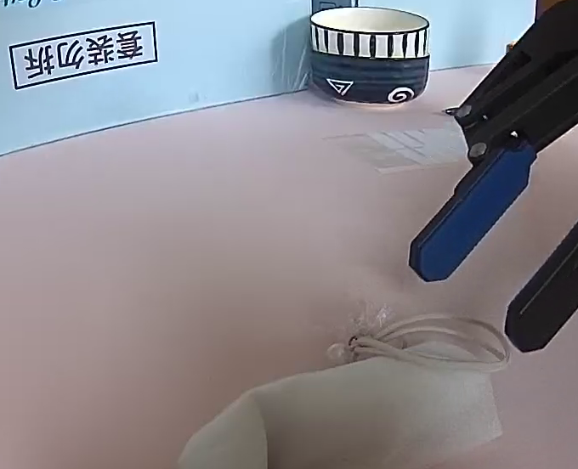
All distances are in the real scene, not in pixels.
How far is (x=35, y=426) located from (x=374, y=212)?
226 millimetres

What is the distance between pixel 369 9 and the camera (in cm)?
62.1

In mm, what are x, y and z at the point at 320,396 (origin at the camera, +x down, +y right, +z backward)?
(42, 9, -165)

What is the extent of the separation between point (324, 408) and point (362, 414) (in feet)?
0.040

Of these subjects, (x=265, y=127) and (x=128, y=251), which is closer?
(x=128, y=251)

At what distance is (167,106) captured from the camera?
562 mm

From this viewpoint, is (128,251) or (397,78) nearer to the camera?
(128,251)

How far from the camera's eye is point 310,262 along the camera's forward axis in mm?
301

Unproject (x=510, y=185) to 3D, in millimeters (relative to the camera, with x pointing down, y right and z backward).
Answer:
(-19, 76, -211)

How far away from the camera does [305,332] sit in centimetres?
24.7

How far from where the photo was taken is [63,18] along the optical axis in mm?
473

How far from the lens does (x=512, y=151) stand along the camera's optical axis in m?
0.209

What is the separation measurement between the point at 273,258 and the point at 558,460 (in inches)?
6.49

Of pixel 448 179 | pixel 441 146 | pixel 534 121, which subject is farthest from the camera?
pixel 441 146

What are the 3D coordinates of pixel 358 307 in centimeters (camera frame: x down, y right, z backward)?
(3.0, 2.9, -26.6)

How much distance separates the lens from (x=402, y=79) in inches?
22.26

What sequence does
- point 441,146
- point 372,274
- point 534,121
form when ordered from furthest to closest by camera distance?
point 441,146
point 372,274
point 534,121

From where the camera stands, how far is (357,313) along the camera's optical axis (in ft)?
0.853

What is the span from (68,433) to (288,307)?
0.108 meters

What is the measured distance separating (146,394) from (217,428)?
0.232 feet

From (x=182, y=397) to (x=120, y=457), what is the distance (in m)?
0.034

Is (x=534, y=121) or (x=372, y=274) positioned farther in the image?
(x=372, y=274)

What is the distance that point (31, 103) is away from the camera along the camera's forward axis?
480 mm
